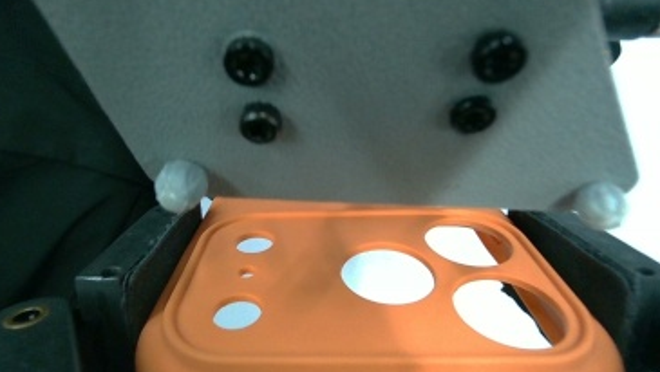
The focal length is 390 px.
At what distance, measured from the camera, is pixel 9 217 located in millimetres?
223

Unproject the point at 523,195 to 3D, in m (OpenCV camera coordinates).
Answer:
(0.031, 0.002, 0.064)

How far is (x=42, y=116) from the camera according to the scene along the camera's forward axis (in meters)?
0.23

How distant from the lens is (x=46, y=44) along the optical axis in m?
0.24

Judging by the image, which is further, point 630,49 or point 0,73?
point 630,49

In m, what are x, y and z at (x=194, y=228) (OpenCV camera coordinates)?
(-0.030, 0.009, 0.086)

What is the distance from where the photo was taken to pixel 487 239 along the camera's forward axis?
8.9 cm

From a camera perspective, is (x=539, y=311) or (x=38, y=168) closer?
(x=539, y=311)

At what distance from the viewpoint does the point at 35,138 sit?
0.744 ft

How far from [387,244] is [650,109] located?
24.9 cm

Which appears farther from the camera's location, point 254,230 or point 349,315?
point 254,230

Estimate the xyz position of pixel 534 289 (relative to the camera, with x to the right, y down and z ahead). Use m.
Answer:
(0.037, 0.019, 0.071)

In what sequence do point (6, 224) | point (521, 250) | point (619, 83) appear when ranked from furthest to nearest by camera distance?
point (619, 83) > point (6, 224) > point (521, 250)

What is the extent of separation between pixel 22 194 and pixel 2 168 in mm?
17

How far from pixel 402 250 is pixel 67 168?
0.24m

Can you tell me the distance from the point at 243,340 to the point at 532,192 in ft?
0.17

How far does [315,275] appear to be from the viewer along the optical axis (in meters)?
0.07

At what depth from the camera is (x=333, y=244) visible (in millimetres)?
80

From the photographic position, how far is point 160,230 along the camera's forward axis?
0.07 metres

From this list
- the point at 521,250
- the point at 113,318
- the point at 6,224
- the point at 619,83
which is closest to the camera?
the point at 113,318

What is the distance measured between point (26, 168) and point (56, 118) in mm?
35

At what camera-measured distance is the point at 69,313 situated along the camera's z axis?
0.193 feet

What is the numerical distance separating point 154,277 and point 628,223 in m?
0.25
